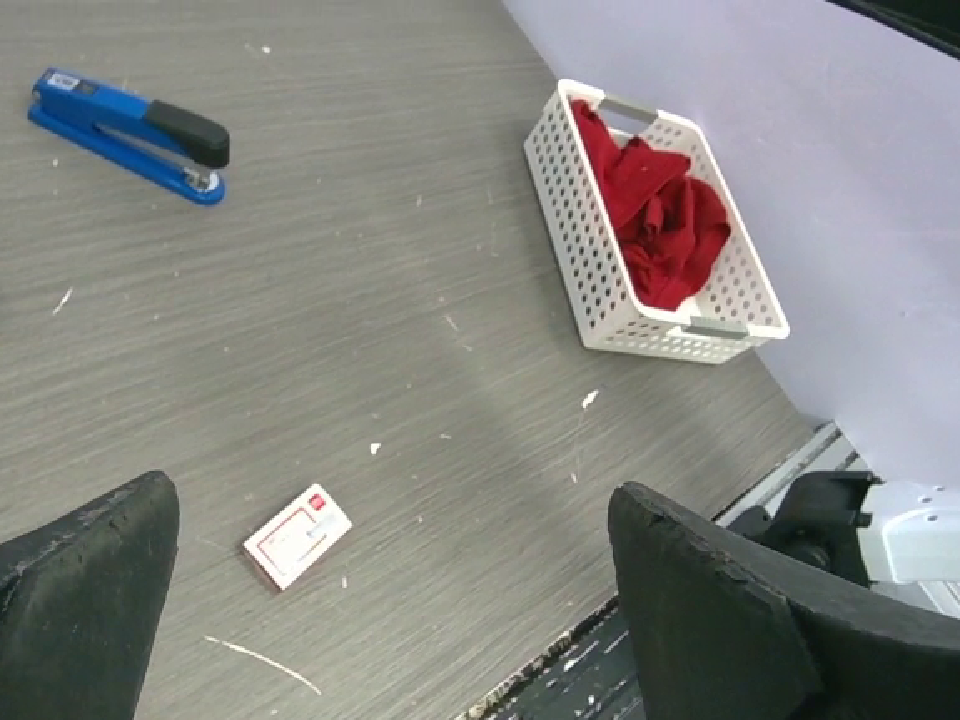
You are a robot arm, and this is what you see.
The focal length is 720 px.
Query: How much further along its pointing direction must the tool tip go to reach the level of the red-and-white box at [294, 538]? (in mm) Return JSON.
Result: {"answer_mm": 155}
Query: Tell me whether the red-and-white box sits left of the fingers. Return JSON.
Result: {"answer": true}
